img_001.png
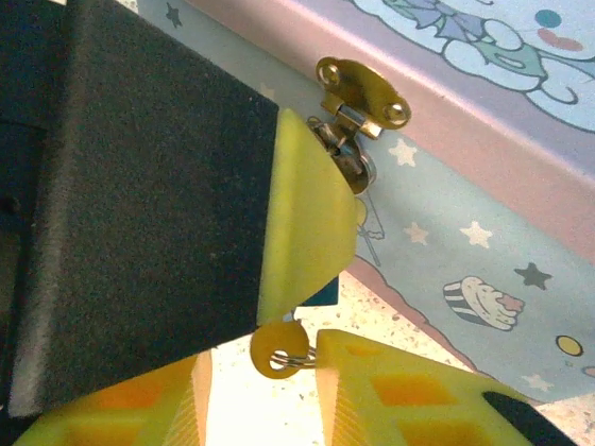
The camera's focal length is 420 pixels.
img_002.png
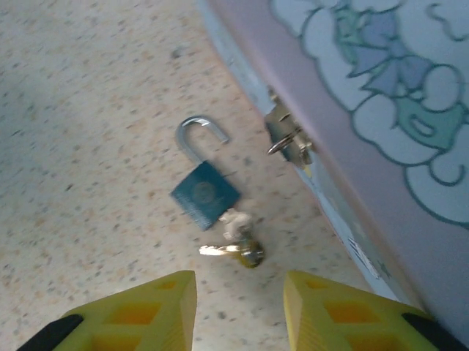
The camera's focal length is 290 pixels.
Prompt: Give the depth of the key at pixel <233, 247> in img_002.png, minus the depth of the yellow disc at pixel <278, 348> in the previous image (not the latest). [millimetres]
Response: 39 mm

